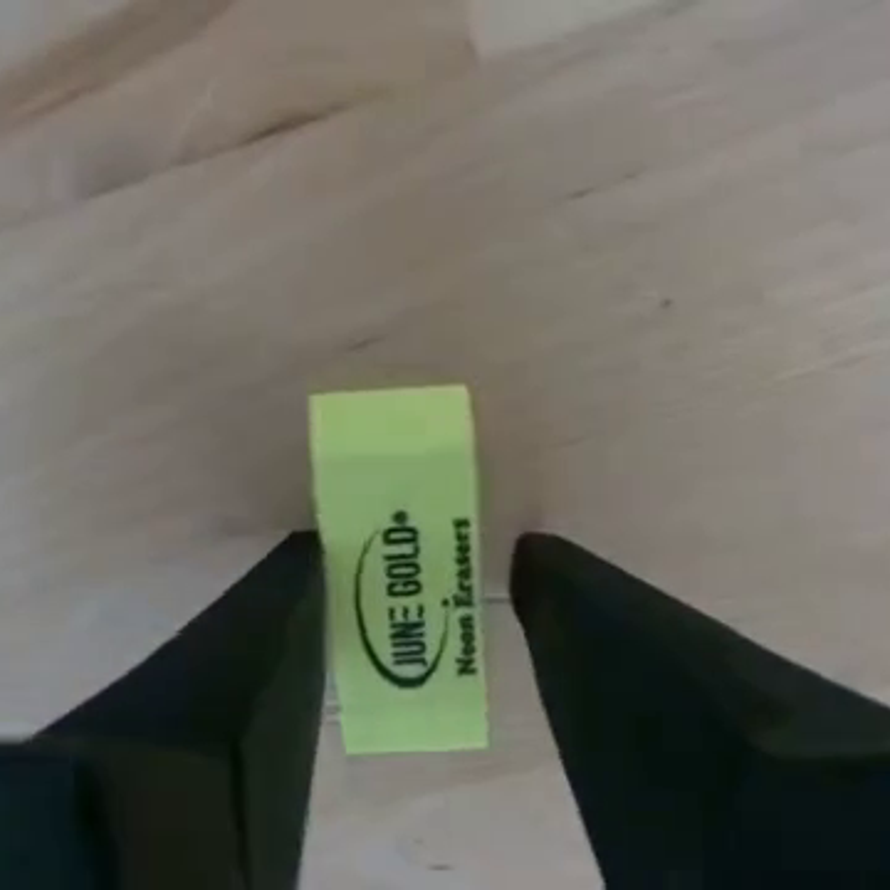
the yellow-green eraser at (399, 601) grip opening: 1.8 cm
